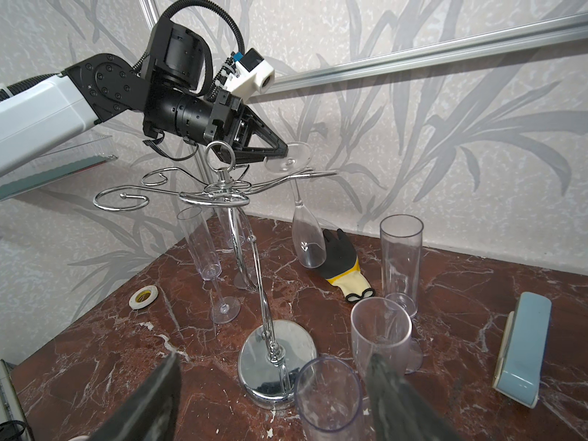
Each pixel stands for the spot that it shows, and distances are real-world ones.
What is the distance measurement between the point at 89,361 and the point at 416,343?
2.166 ft

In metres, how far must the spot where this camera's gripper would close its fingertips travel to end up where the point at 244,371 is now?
0.385

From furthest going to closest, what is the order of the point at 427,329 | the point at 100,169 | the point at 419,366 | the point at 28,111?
the point at 100,169 > the point at 427,329 > the point at 419,366 > the point at 28,111

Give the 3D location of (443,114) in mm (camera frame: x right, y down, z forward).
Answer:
(294, -199, 529)

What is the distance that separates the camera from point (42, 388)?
0.457m

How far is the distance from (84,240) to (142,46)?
1.878 ft

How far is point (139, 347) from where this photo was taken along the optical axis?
1.666 feet

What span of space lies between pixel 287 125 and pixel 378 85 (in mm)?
252

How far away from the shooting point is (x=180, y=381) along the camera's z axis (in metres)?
0.079

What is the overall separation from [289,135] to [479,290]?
1.812ft

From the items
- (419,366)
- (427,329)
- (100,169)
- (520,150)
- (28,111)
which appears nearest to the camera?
(28,111)

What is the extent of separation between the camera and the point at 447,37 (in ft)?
1.537

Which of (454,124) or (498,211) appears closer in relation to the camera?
(454,124)

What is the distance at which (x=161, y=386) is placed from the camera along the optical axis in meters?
0.070

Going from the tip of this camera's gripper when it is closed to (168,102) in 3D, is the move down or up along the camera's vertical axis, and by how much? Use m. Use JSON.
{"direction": "up", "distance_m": 0.201}

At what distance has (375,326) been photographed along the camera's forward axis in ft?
0.899

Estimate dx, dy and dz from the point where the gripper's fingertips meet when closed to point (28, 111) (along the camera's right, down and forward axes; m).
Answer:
(-0.270, -0.160, 0.142)

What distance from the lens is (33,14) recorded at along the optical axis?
0.512 meters

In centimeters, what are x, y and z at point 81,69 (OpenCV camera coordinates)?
(-23.5, -15.7, 25.2)

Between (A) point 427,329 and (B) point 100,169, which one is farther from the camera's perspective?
(B) point 100,169

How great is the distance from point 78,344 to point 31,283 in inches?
7.92

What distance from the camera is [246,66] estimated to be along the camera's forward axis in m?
0.343

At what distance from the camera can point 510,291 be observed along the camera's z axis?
502mm

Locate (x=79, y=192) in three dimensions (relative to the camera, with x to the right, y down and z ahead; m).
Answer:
(-0.592, -0.073, 0.629)

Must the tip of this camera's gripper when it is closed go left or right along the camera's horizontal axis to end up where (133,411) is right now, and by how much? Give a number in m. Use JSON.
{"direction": "left", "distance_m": 0.032}

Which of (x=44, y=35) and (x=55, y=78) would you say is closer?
(x=55, y=78)

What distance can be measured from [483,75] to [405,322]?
46.0 cm
